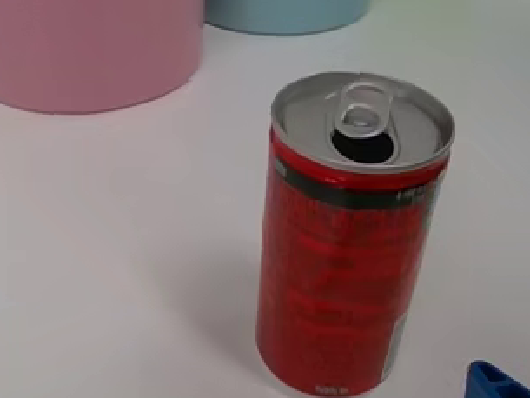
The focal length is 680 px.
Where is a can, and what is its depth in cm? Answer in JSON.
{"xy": [351, 188], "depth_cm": 18.3}
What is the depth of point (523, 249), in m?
0.30
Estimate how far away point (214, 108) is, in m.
0.40
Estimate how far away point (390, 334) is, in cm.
22.8
